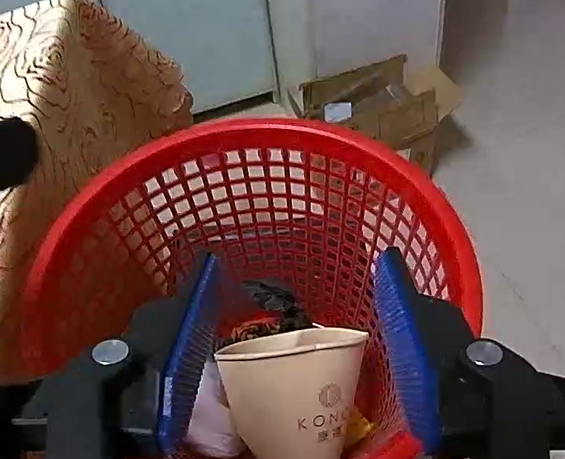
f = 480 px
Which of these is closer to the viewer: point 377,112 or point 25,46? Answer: Point 25,46
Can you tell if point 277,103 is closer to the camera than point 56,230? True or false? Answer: False
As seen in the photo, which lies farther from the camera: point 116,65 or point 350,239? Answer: Point 116,65
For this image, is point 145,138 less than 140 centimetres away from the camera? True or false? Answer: True
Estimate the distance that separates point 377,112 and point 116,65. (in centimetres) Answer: 55.8 centimetres
